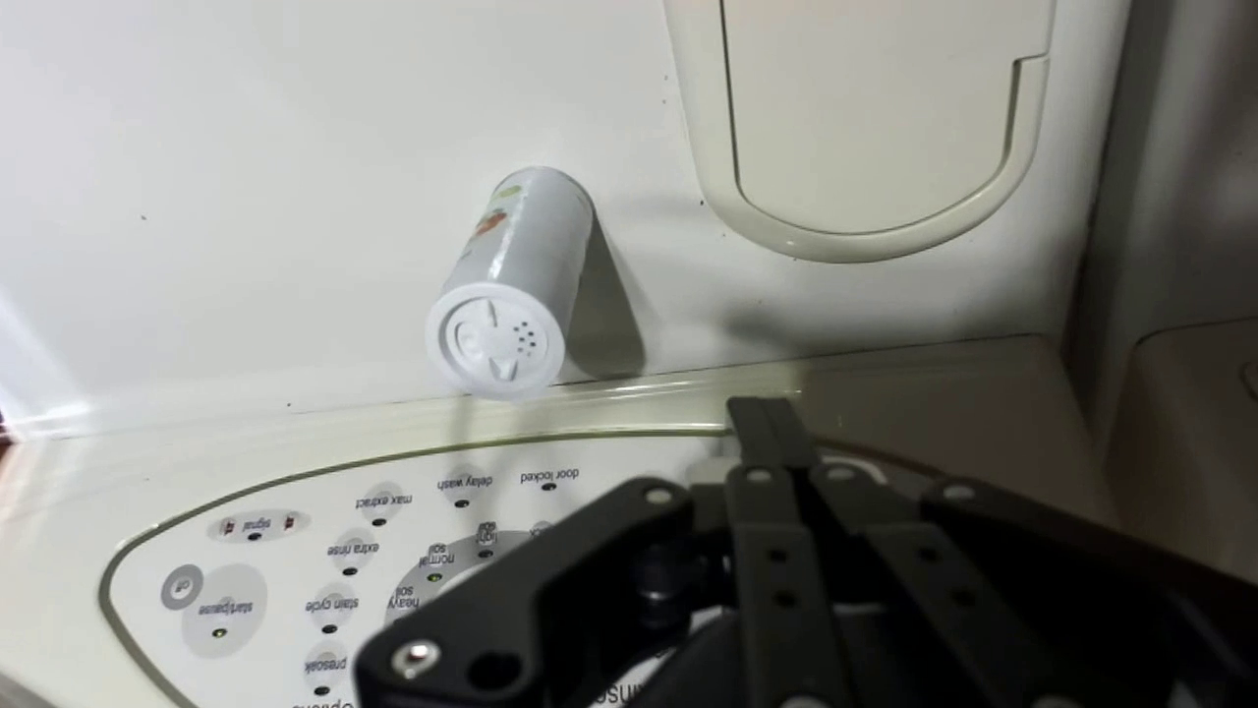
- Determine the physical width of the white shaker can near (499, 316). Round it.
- 4 centimeters
